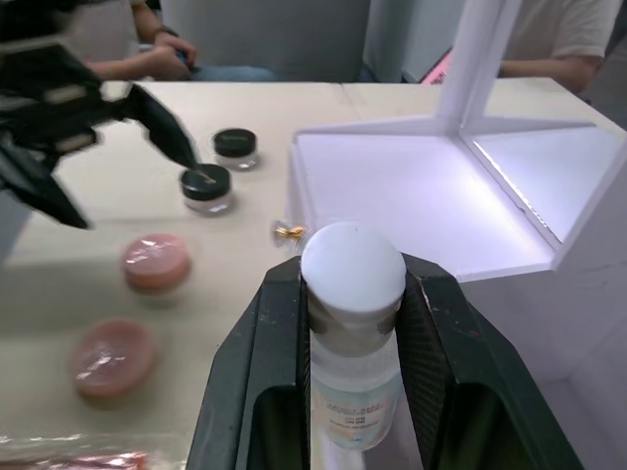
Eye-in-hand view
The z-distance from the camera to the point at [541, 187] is 22 cm.
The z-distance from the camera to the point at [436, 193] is 22 cm.
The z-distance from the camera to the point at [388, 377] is 10 cm.
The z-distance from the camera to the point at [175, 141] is 26 cm.
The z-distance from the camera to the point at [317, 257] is 9 cm.
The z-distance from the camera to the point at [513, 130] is 27 cm.
